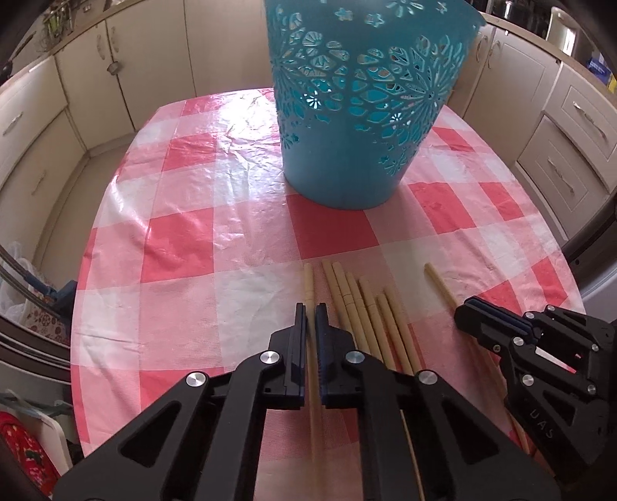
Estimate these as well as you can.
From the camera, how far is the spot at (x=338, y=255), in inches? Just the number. 6.3
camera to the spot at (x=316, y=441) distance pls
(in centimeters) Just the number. 9.6
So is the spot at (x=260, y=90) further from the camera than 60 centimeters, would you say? no
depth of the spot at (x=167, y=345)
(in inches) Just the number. 4.7
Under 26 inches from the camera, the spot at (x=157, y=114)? yes
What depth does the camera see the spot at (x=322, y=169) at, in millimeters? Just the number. 155
